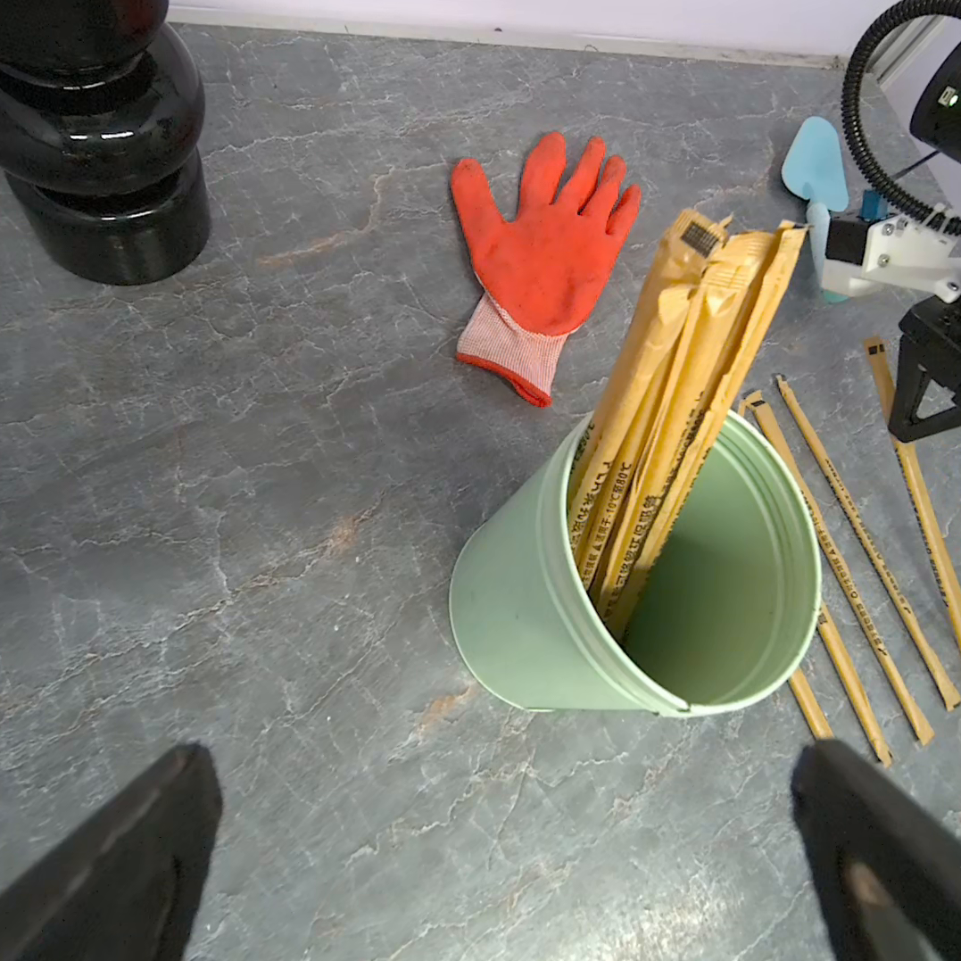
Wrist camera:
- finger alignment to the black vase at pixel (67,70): 168 millimetres left, 101 millimetres up.
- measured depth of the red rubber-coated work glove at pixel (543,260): 425 millimetres.
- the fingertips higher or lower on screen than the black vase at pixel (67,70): Lower.
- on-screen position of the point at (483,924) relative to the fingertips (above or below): Below.
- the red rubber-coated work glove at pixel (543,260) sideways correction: 35 millimetres right.
